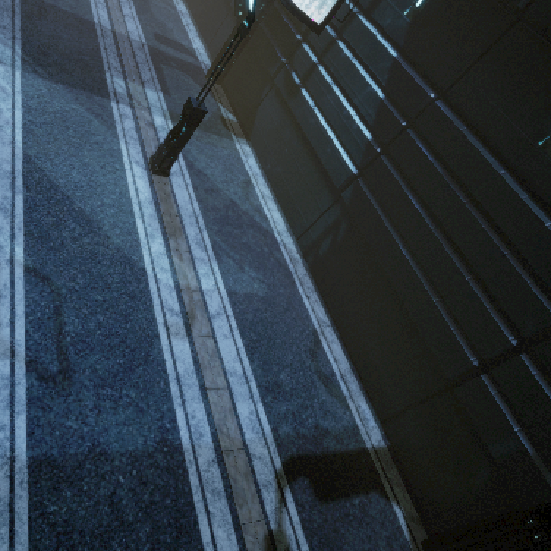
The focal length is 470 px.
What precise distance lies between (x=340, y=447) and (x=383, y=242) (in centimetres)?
524

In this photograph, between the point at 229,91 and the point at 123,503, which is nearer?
the point at 123,503

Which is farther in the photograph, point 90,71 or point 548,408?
point 90,71

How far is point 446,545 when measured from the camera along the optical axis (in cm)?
1086

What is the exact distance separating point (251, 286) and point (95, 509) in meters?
6.87

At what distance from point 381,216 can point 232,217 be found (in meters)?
4.33

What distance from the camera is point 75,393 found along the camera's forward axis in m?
8.08

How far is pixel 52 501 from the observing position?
6.94 m

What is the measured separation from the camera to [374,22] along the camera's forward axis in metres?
14.5

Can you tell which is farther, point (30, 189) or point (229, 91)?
point (229, 91)

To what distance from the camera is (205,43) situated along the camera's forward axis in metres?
21.7

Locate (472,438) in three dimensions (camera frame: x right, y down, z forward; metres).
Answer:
(4.09, 3.43, 11.21)

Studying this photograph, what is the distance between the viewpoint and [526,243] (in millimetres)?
10499

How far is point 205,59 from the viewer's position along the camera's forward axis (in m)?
20.7

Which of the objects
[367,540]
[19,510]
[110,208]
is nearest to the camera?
[19,510]

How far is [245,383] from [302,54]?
11558 millimetres

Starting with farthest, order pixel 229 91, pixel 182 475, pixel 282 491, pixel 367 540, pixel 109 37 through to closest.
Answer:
1. pixel 229 91
2. pixel 109 37
3. pixel 367 540
4. pixel 282 491
5. pixel 182 475

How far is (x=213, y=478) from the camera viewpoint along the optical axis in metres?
8.92

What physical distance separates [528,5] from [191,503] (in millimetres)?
12549

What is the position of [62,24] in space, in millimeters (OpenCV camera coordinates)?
(-7593, -8976, 15039)

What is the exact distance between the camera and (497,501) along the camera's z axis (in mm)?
10770

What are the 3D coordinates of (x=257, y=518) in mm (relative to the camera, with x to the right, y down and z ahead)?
(-421, 4371, 9031)

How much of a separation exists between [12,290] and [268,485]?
624 centimetres
